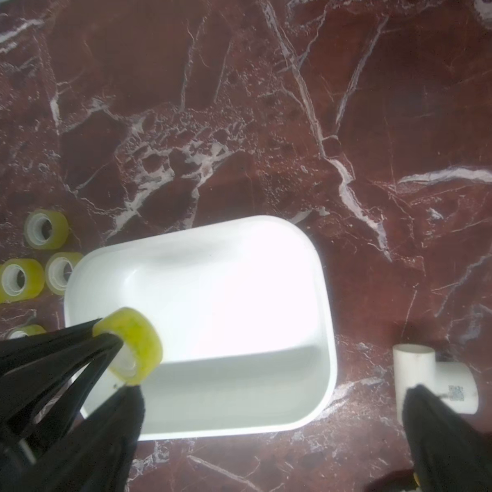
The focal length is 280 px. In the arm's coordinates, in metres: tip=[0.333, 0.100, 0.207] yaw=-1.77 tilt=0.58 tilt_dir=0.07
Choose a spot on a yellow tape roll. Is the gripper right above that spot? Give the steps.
Yellow tape roll: at (139, 356)
Going straight down, the gripper lands at: (304, 313)
Error right in the picture ≈ -0.101 m
Error up in the picture ≈ -0.012 m
Picture right, in the arm's axes = (cos(yaw), sin(yaw)) = (cos(-1.77), sin(-1.77)) = (-0.198, -0.980)
Picture up, in the arm's axes = (-sin(yaw), cos(yaw)) = (0.980, -0.198)
Move = error right * picture right + error up * picture up = -0.101 * (-0.198, -0.980) + (-0.012) * (0.980, -0.198) = (0.008, 0.101) m
Target = tip + move = (0.333, 0.100) + (0.008, 0.101) = (0.341, 0.201) m
Length of the move = sqrt(0.008^2 + 0.101^2) = 0.101 m
Lined up (within 0.02 m)? 0.101 >= 0.02, so no
